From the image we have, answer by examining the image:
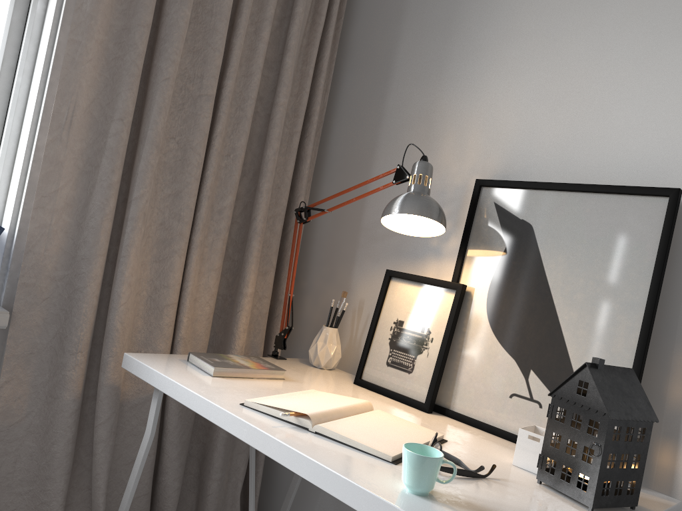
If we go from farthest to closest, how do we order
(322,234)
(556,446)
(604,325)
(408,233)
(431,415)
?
(322,234) → (408,233) → (431,415) → (604,325) → (556,446)

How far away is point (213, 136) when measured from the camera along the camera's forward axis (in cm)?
174

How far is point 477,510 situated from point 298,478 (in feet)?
3.42

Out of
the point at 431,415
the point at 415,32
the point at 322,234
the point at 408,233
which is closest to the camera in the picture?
the point at 431,415

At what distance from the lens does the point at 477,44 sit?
1695mm

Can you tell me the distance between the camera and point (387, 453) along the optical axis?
1.04 m

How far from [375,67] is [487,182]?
664mm

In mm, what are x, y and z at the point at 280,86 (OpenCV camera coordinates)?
(-190, -525, 1859)

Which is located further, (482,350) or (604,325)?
(482,350)

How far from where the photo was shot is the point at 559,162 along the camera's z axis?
147 centimetres

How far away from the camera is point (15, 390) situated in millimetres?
1500

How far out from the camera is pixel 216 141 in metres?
1.74

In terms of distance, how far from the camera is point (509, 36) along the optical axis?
1.62m

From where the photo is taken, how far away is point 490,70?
5.41ft

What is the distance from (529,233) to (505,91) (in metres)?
0.43

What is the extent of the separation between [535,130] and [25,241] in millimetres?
1349

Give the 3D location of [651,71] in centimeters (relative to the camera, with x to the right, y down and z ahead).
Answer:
(71, -42, 135)

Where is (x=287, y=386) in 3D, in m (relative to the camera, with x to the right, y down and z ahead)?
(-0.13, 0.33, 1.45)

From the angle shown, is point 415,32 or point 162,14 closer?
point 162,14

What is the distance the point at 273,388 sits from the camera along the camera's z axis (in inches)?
55.3

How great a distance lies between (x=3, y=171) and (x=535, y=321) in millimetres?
1397

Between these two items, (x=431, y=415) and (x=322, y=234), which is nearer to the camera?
(x=431, y=415)

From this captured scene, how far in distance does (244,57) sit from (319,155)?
0.43 metres
